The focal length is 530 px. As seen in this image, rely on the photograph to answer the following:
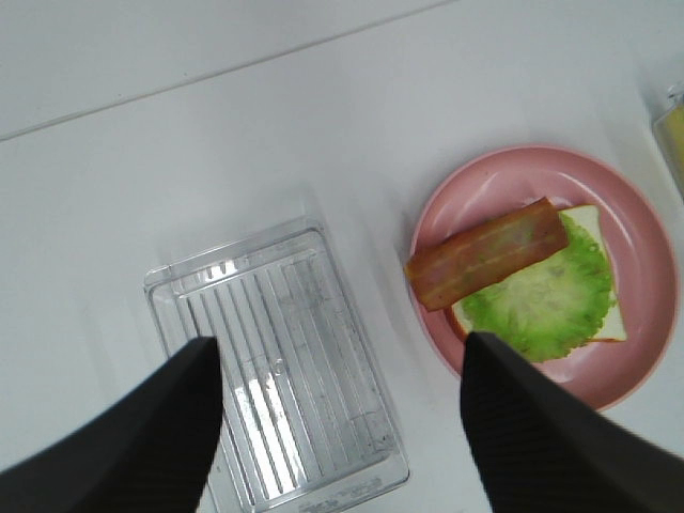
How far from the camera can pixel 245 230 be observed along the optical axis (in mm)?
431

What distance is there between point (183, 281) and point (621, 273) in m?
0.35

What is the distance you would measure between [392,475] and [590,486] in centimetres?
37.1

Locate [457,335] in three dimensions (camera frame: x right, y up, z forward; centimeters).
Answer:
(9.2, -8.0, 41.2)

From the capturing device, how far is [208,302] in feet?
1.38

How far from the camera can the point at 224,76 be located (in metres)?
0.45

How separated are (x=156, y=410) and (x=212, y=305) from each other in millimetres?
343

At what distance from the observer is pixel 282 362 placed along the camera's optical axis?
0.41 meters

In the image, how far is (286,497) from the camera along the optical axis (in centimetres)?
39.6

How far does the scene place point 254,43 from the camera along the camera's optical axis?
45.7cm

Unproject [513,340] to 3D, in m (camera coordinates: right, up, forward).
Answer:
(0.131, -0.081, 0.399)

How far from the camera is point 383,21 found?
46.8cm

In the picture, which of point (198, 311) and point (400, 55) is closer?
point (198, 311)

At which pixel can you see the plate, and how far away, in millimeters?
[641, 268], 426 millimeters

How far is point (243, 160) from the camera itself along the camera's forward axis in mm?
440

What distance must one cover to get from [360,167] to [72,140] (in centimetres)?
23.8

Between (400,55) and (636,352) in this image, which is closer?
(636,352)
